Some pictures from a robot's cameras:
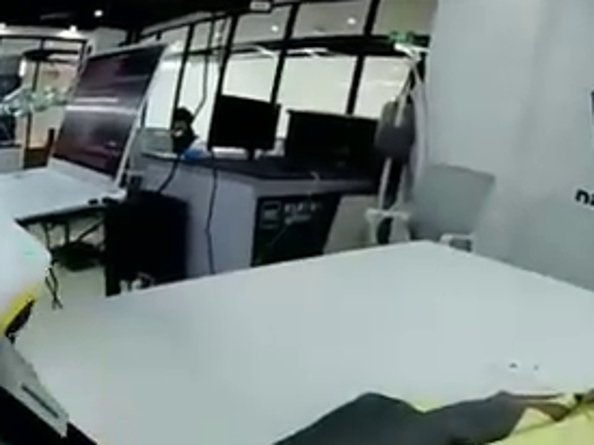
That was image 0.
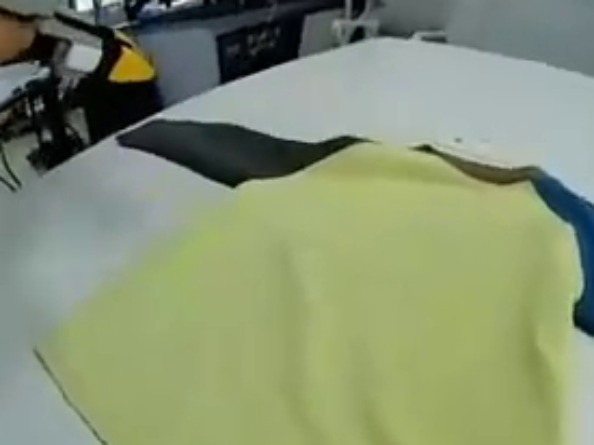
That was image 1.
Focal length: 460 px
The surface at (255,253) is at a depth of 35 cm.
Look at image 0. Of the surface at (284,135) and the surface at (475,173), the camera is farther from the surface at (284,135).
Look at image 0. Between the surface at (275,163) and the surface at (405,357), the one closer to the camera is the surface at (405,357).
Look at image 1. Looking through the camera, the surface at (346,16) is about 250 cm away.
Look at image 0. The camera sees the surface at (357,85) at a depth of 392 cm.
